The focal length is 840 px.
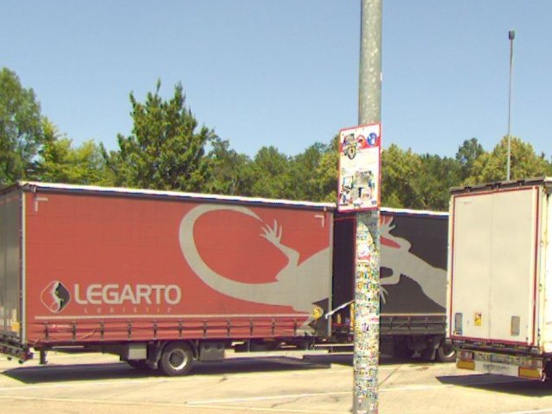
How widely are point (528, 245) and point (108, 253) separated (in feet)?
28.3

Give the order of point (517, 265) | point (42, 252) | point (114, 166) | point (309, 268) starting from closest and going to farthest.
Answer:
point (517, 265), point (42, 252), point (309, 268), point (114, 166)

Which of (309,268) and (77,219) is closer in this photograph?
(77,219)

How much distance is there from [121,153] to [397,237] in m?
27.8

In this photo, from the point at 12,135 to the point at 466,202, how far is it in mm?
29225

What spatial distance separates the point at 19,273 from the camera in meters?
17.2

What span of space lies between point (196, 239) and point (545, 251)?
761 centimetres

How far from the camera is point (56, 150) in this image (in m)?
42.7

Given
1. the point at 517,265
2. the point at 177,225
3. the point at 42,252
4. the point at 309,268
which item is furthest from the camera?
the point at 309,268

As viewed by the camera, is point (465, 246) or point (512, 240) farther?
point (465, 246)

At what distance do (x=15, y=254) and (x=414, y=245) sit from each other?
1041cm

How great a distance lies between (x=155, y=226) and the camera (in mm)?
18779

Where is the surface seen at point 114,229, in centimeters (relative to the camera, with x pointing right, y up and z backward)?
(-351, -48, -1826)

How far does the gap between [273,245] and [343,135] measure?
13.8 m

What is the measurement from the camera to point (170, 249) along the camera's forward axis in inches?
747

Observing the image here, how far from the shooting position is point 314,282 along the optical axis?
69.0 feet

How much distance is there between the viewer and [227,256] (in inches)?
775

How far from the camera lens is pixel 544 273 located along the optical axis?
52.8 feet

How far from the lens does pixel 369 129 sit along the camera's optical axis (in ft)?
21.7

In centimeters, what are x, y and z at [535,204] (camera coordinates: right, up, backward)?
(484, 2, -1605)

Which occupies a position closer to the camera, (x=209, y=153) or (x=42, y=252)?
(x=42, y=252)

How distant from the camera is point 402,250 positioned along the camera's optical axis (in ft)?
73.9

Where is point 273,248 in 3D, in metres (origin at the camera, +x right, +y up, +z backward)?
(-0.06, -0.98, -20.41)
